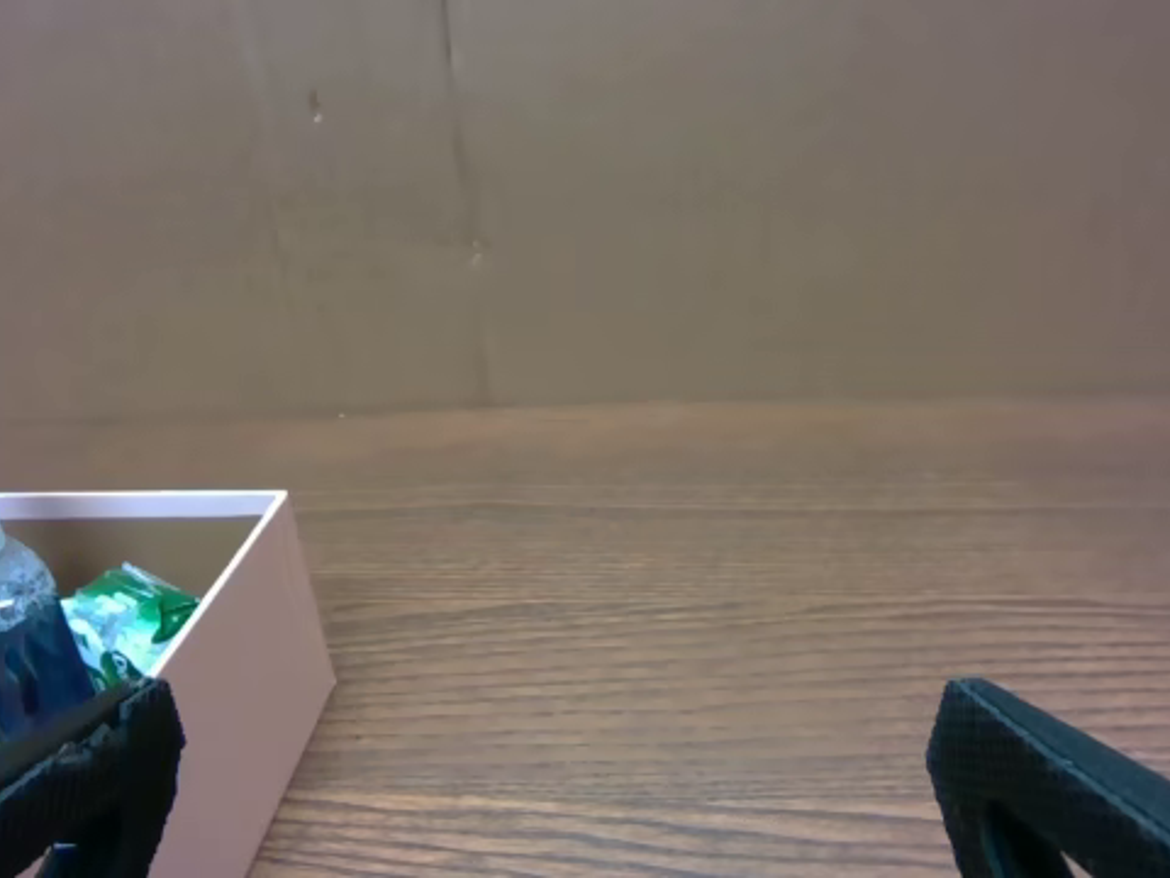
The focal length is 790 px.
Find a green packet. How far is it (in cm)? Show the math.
Pixel: (130, 610)
Endpoints: (79, 646), (186, 593)
Apparent size = sqrt((186 - 79)^2 + (646 - 593)^2) = 119 px
Real size ≈ 4.2 cm
Depth = focal length * real size / apparent size = 790 * 4.2 / 119 = 27.9 cm
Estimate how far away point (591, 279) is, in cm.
58.2
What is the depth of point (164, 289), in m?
0.614
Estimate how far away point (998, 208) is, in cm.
53.5
